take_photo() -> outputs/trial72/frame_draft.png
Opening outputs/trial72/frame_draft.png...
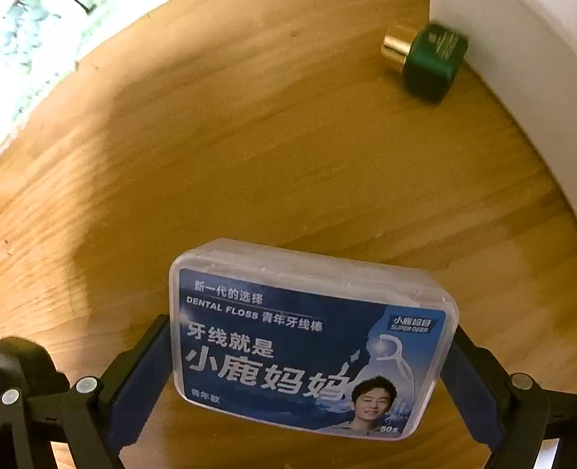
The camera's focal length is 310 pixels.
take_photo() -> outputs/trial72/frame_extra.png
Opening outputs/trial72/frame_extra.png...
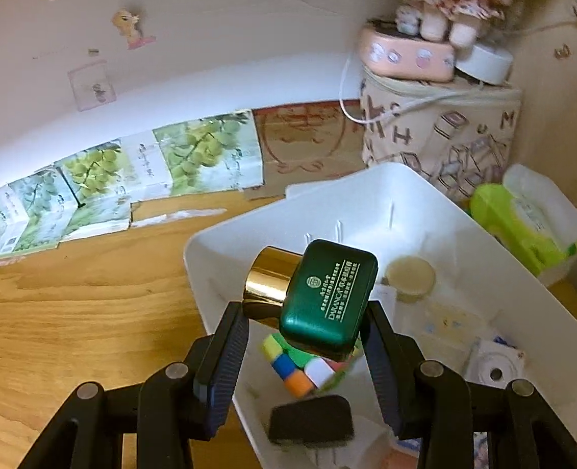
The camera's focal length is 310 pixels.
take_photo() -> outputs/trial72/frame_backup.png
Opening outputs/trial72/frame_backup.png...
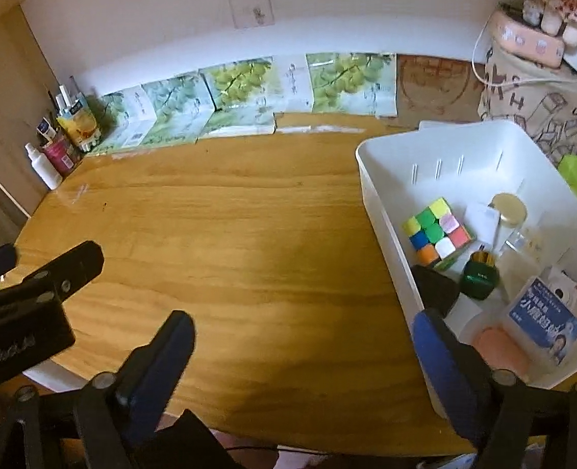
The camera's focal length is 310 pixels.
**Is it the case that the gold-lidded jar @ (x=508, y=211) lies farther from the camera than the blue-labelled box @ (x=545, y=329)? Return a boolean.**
True

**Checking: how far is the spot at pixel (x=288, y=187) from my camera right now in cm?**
44.6 centimeters.

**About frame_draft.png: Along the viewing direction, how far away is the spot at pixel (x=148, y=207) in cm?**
17.6 centimeters.

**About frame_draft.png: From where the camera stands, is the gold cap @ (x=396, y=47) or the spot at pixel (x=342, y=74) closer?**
The gold cap @ (x=396, y=47).

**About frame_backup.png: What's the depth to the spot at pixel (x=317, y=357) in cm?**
30.4 centimeters.

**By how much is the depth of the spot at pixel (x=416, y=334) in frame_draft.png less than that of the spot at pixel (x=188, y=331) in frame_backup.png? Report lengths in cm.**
2.1 centimeters.

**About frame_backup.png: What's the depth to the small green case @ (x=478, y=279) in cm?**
27.7 centimeters.

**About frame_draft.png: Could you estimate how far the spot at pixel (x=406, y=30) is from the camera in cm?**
13.4 centimeters.

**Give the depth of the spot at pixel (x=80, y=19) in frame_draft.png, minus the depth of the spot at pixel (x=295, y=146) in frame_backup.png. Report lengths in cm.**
-27.2 centimeters.

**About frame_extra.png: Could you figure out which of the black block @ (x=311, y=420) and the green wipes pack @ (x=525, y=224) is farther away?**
The green wipes pack.

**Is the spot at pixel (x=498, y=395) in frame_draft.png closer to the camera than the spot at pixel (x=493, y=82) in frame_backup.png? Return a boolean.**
True

